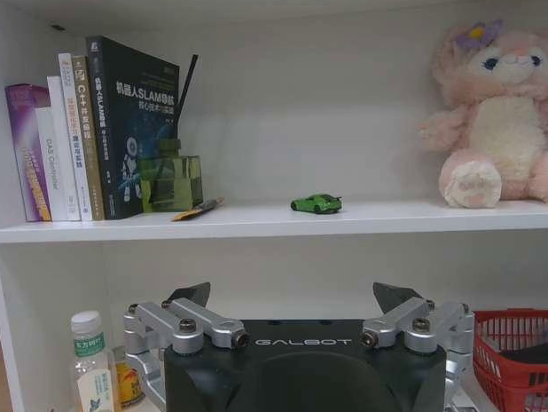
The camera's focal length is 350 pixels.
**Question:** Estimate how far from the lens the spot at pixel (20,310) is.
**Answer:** 52.0 cm

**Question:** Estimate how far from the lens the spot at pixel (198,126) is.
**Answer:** 66.9 cm

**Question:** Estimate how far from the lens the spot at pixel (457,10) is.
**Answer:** 58.9 cm

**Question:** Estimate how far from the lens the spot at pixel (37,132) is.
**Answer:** 51.2 cm

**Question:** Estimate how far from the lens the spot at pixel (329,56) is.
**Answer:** 62.3 cm

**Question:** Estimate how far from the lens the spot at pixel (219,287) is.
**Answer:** 71.3 cm

